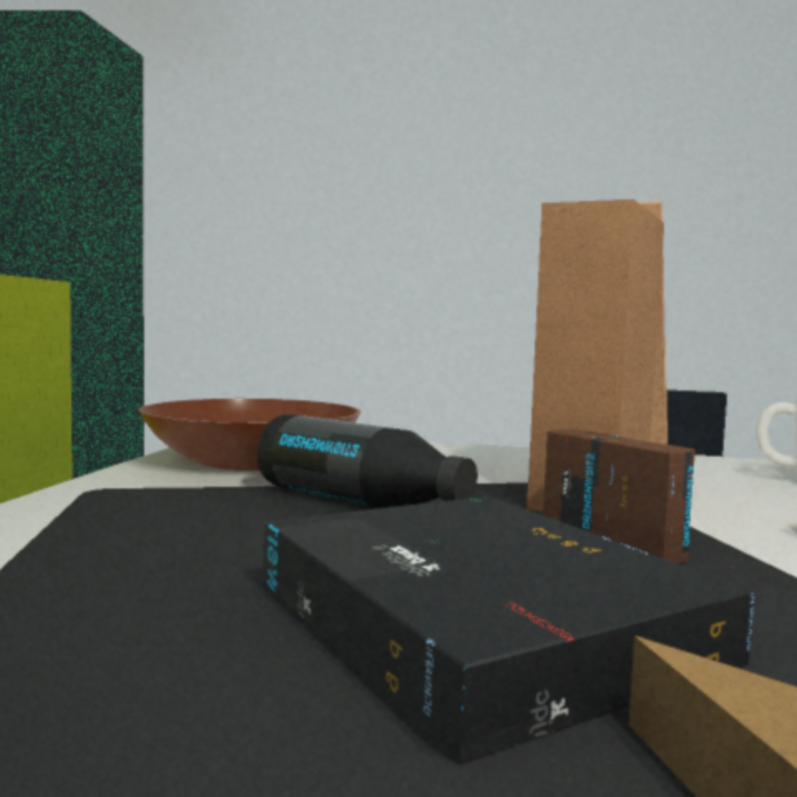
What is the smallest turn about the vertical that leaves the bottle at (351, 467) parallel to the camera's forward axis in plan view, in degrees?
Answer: 53 degrees
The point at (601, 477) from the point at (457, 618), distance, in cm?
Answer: 21 cm
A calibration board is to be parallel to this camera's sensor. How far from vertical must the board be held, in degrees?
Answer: 6 degrees
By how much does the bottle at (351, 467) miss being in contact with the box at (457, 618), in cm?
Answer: 4 cm
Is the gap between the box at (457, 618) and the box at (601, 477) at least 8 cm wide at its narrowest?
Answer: Nope
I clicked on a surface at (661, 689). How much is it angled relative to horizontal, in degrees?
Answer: 90 degrees
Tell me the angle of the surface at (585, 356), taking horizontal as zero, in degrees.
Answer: 90 degrees
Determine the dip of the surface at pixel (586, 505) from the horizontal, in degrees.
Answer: 90 degrees
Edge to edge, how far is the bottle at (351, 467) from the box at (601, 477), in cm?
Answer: 5 cm
